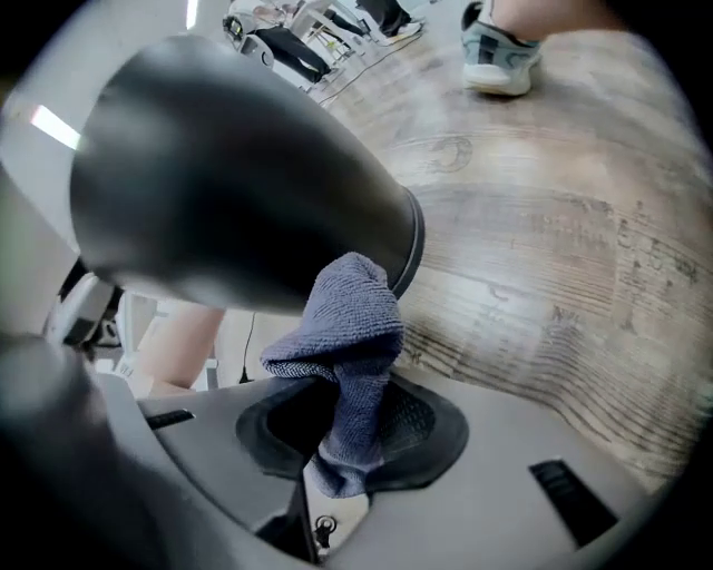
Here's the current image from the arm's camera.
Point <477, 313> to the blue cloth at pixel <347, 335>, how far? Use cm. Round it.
13 centimeters

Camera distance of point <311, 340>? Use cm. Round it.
7 centimeters

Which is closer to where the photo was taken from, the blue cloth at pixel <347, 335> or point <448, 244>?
the blue cloth at pixel <347, 335>

